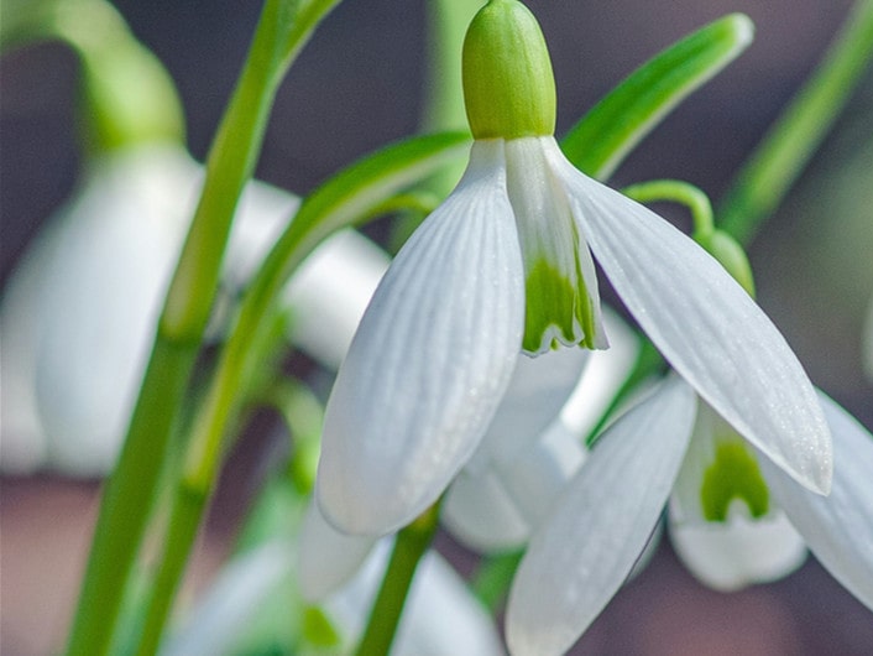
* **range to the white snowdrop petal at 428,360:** 11.5cm
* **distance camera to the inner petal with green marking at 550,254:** 12.5cm
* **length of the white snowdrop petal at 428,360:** 2.1cm
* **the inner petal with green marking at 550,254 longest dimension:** 1.2cm
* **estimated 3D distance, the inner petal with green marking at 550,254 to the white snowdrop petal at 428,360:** 1.3cm
